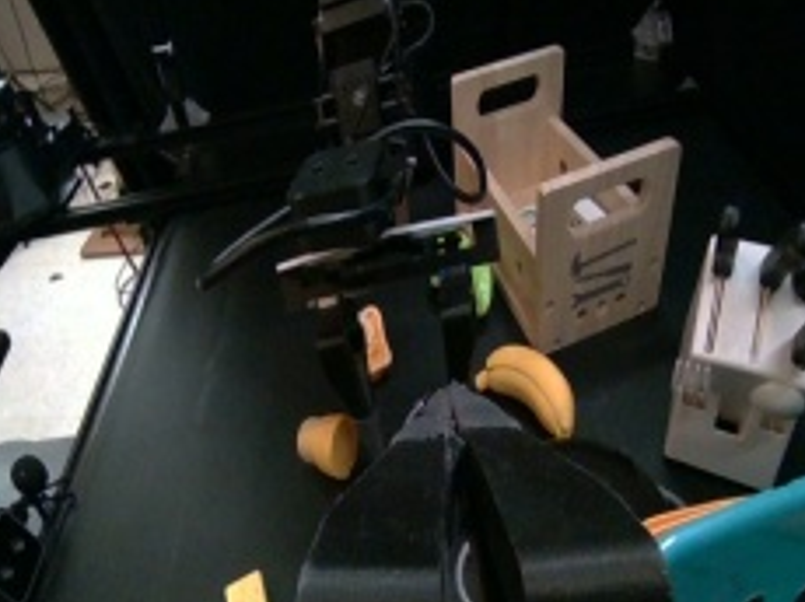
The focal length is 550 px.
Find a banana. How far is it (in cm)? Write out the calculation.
Pixel: (523, 372)
Edges: (488, 357), (572, 409)
Span in the image = √((572 − 488)² + (409 − 357)²) = 99 px
Actual span ≈ 7.5 cm
Depth = focal length × actual span / span in the image = 550 × 7.5 / 99 = 41.7 cm
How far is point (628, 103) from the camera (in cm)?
74.1
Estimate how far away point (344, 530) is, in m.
0.082
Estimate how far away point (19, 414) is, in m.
1.511
